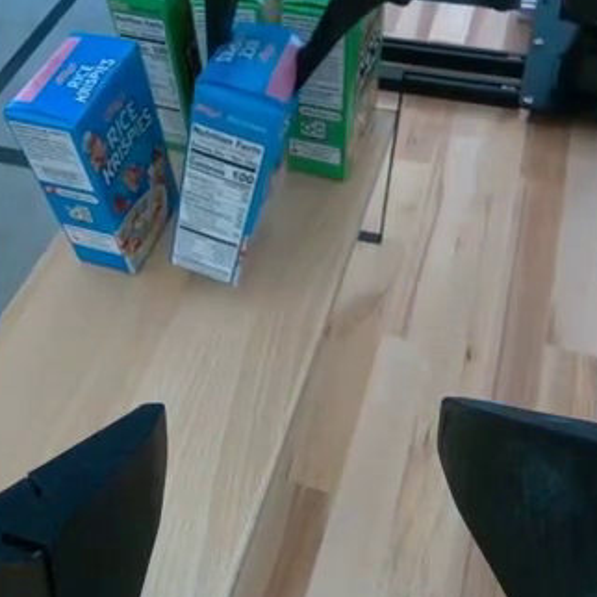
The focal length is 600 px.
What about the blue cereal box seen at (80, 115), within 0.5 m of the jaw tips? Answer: Yes.
